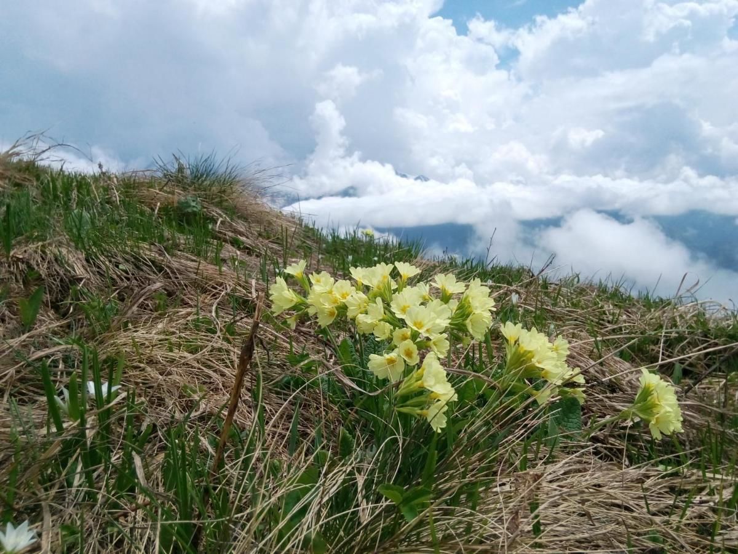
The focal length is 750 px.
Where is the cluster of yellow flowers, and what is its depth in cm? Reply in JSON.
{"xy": [432, 333], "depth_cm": 54.0}
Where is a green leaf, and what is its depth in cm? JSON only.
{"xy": [51, 397], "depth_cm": 53.5}
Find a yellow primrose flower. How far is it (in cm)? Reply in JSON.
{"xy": [657, 405], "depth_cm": 56.6}
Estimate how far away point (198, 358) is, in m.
0.691
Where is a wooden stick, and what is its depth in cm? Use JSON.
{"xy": [238, 381], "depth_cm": 48.1}
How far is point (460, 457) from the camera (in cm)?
53.9
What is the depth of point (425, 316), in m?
0.543
